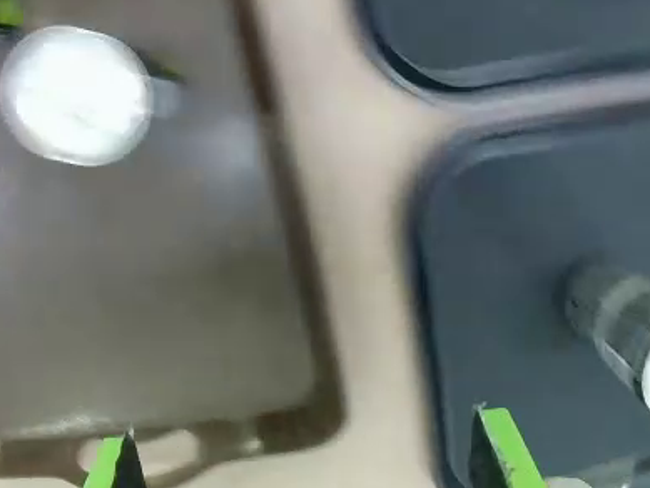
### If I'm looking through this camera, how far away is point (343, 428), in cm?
35.7

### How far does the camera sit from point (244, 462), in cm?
38.8

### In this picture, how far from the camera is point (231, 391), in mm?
371

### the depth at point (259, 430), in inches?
14.6

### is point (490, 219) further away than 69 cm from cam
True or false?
false

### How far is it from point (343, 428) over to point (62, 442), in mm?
196

